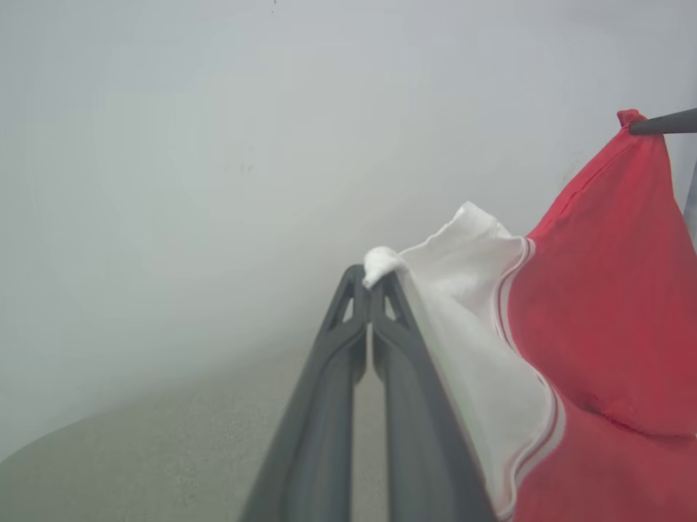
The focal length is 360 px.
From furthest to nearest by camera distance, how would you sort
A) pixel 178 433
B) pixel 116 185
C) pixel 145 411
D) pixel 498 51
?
pixel 498 51, pixel 116 185, pixel 145 411, pixel 178 433

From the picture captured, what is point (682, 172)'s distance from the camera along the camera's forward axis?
2.930 ft

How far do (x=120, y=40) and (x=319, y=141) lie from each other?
304mm

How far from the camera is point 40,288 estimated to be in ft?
1.923

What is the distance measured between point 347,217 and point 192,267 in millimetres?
283

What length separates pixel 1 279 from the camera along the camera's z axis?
567mm

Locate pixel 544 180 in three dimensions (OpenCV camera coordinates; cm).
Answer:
(44.6, -18.6, 76.4)

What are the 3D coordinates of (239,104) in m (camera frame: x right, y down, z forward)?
(-0.169, -0.245, 0.557)

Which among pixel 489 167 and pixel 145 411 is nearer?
pixel 145 411

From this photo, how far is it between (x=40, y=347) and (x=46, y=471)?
284mm

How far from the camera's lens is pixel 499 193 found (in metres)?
0.745

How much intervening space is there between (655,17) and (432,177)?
655 mm

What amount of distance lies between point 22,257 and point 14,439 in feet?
1.207

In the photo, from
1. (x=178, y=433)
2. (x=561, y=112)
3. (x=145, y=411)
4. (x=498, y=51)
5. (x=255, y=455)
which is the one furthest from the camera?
(x=561, y=112)

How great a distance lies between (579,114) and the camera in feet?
2.384

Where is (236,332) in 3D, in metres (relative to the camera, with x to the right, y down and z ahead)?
(-0.212, 0.135, 0.703)

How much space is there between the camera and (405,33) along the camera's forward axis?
58.0cm

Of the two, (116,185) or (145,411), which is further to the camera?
(116,185)

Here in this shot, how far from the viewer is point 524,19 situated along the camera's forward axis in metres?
0.622

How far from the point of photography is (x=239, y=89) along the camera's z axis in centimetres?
55.0

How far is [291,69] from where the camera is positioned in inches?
21.95

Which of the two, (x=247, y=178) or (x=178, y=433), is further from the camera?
(x=247, y=178)

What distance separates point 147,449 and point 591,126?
0.995m
